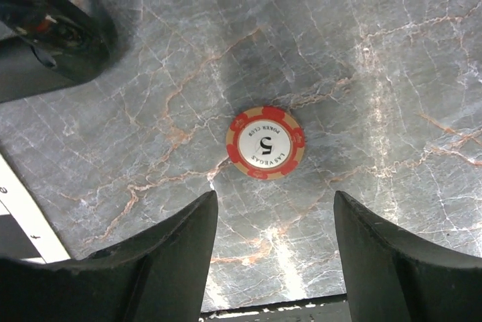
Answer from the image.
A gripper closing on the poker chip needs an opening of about 3.9 cm.
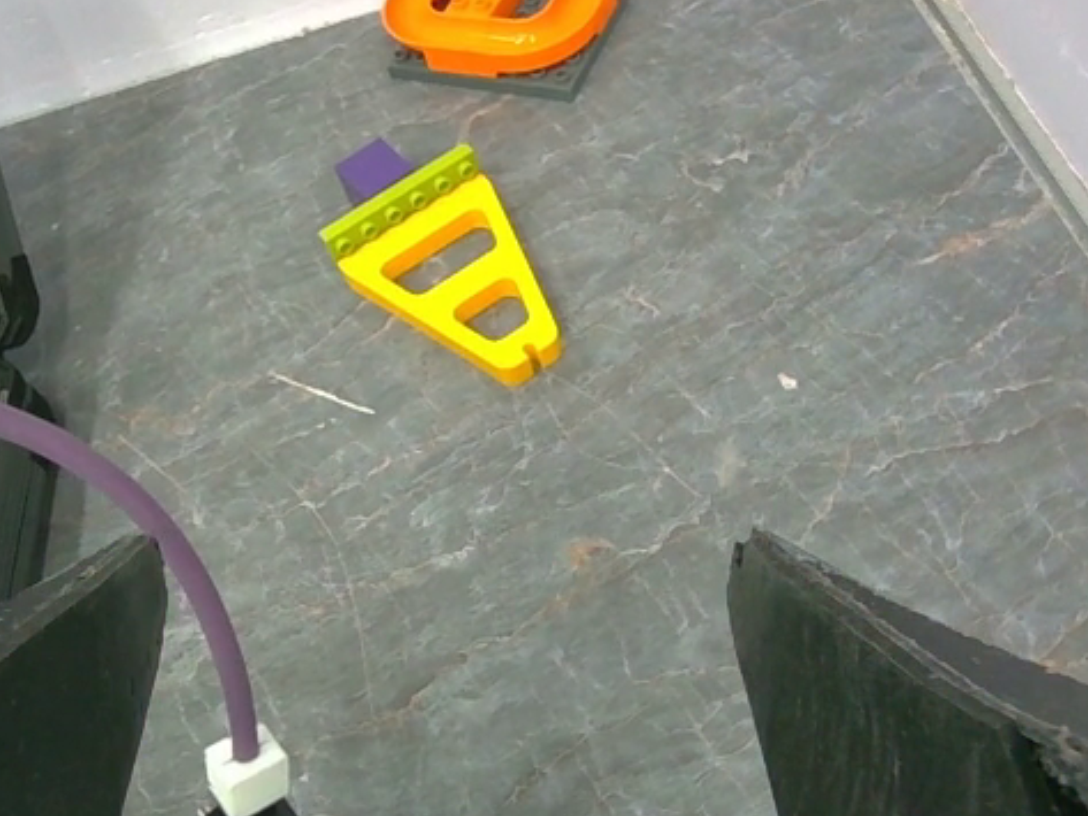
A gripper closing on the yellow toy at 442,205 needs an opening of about 7.2 cm.
